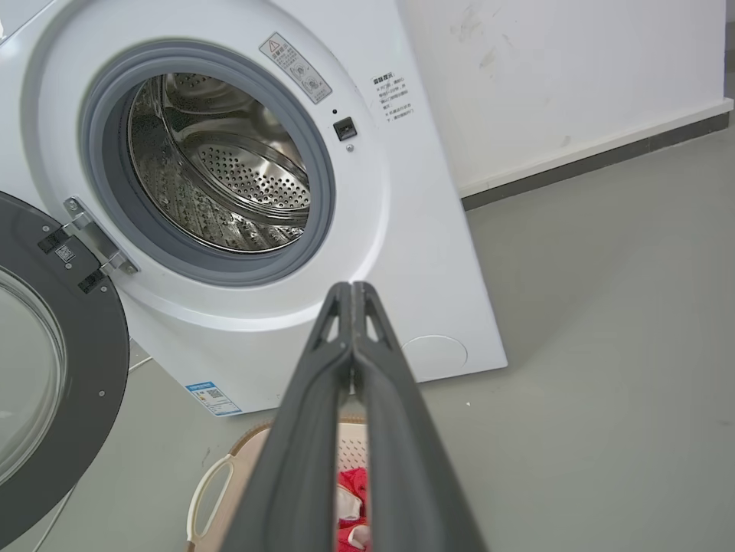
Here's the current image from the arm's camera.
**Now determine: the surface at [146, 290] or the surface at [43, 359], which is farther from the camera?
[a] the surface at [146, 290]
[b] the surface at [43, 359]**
a

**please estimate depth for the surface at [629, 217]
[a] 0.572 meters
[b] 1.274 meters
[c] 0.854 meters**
c

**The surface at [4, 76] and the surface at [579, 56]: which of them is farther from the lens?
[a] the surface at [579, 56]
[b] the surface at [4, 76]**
a

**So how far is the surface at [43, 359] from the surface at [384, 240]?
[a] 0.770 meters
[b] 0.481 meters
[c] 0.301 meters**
b

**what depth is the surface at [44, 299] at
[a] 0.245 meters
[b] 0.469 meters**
b

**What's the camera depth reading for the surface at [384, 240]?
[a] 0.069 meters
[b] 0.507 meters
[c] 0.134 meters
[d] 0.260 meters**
b

